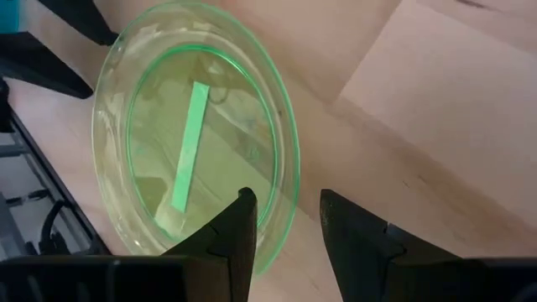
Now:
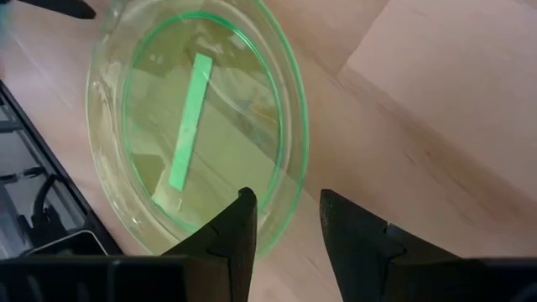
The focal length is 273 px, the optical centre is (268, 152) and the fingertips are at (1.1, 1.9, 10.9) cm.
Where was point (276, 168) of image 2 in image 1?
[272, 189]
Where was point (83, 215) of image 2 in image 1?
[89, 239]
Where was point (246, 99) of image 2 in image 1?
[242, 123]
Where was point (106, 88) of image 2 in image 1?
[110, 117]
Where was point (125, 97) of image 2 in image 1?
[128, 124]
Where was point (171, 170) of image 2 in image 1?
[173, 192]
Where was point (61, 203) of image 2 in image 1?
[67, 228]
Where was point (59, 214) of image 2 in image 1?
[65, 239]
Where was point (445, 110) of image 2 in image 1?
[438, 138]
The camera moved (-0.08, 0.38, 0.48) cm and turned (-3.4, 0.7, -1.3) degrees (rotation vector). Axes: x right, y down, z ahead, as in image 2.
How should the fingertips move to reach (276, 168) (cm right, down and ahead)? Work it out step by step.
Match in image 1: (272, 189)
Lens distortion: small
With the camera's turn undone = (272, 189) rotated by (3.4, -0.7, 1.3) degrees = (268, 173)
Shift in x = 268 - 276 = -8 px, too small to triangulate
Estimated depth ≈ 13.1 cm
Right of the camera = (x - centre x) · depth / focal length = (276 - 268) · 13.1 / 273 = 0.4 cm
Down from the camera = (y - centre y) · depth / focal length = (168 - 152) · 13.1 / 273 = 0.8 cm
Offset = (right, down, depth) - fingertips = (0.4, 0.8, 13.1) - (1.1, 1.9, 10.9) = (-0.7, -1.1, 2.2) cm
Between the fingers? no
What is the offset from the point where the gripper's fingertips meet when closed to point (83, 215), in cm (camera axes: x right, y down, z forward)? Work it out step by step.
Match in image 1: (89, 239)
Lens distortion: small
With the camera's turn undone = (89, 239) rotated by (3.4, -0.7, 1.3) degrees = (85, 218)
Shift in y = 218 - 215 = 3 px, too small to triangulate
Estimated depth ≈ 22.8 cm
Right of the camera ≈ -15.6 cm
Down from the camera ≈ 5.3 cm
Offset = (right, down, depth) - fingertips = (-15.6, 5.3, 22.8) - (1.1, 1.9, 10.9) = (-16.7, 3.4, 11.9) cm
Between the fingers? no
